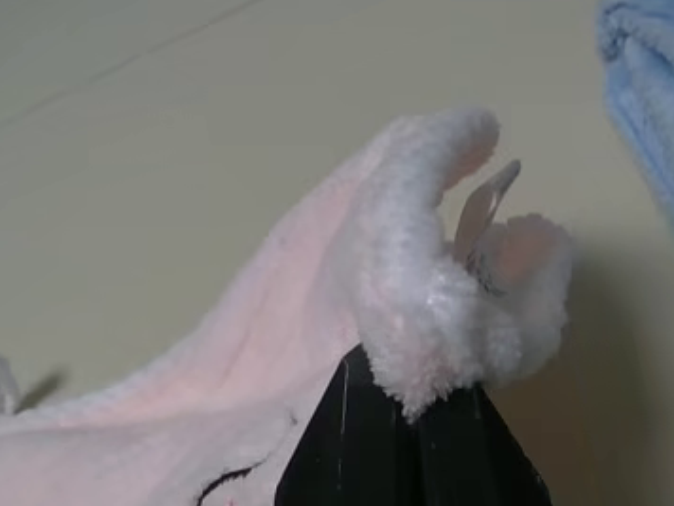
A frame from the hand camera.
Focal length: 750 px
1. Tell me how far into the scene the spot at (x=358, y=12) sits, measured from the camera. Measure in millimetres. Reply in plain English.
Measured from the camera, the spot at (x=358, y=12) is 372 mm away.
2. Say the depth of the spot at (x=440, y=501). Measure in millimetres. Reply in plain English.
Looking through the camera, the spot at (x=440, y=501) is about 83 mm away.
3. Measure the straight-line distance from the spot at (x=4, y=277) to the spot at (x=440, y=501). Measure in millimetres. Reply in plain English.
The straight-line distance between the spot at (x=4, y=277) and the spot at (x=440, y=501) is 323 mm.
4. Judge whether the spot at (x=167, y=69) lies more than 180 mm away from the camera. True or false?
True.
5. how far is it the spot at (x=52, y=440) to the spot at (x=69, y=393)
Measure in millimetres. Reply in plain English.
Going straight from the spot at (x=52, y=440) to the spot at (x=69, y=393) covers 61 mm.
